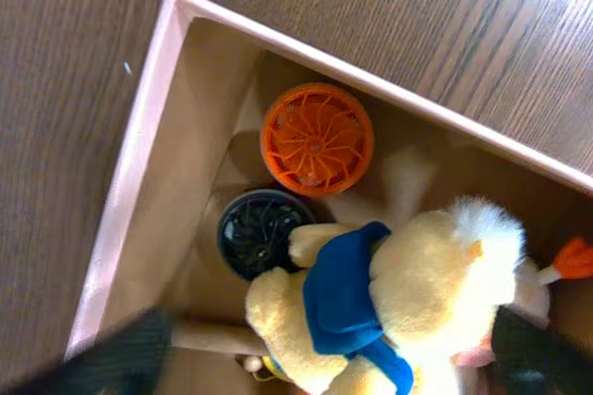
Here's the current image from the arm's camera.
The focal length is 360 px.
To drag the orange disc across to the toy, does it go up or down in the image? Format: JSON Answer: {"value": "down"}
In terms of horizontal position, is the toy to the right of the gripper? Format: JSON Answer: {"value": true}
